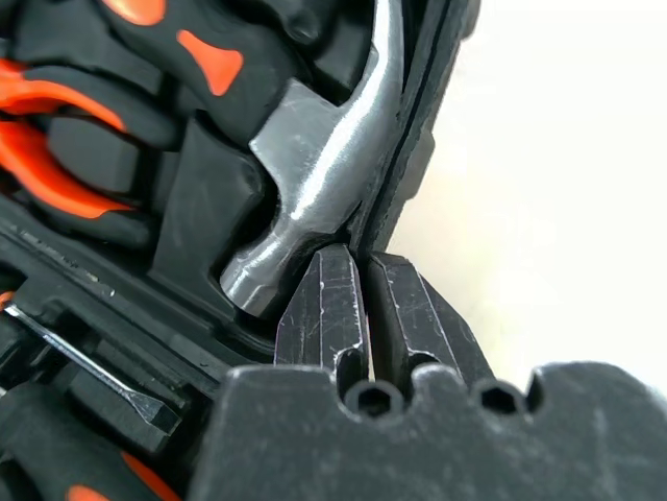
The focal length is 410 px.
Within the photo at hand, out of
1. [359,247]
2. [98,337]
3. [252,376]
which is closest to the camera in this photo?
[252,376]

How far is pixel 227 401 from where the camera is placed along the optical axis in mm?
39

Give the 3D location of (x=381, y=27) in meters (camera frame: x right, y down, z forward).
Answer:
(0.012, -0.049, 0.091)

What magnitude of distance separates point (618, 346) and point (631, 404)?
131mm

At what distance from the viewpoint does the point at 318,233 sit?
98 millimetres

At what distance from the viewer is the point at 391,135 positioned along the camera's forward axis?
0.10m

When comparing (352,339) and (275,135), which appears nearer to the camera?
(352,339)

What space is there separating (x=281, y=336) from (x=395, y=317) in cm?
1.8

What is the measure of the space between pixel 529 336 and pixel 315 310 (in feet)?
0.38

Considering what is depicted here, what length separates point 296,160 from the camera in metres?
0.10

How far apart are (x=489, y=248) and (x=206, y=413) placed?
0.12 meters

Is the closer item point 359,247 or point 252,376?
point 252,376

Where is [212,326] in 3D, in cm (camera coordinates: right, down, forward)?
(-2.9, 1.9, 10.3)

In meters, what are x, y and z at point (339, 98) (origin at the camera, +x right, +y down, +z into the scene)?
(0.003, -0.038, 0.103)

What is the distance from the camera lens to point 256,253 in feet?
0.32

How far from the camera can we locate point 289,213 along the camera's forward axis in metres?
0.11

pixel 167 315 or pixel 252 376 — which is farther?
pixel 167 315

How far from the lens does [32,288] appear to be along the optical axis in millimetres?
139

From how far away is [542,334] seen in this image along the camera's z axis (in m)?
0.15

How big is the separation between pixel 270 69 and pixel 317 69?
0.01 m

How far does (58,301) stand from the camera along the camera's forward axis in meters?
0.12

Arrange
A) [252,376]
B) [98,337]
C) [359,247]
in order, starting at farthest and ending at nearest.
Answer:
[98,337]
[359,247]
[252,376]

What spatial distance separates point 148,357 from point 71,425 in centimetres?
5.1
